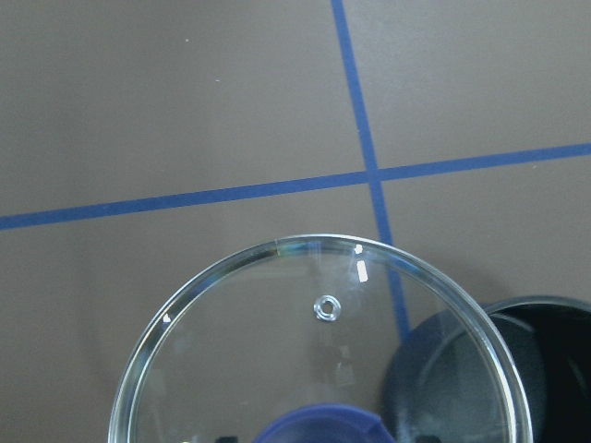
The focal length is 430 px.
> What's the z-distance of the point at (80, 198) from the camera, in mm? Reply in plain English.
331 mm from the camera.
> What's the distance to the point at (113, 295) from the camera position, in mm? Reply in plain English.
Looks like 321 mm.
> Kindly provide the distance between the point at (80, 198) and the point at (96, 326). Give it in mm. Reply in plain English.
About 98 mm.
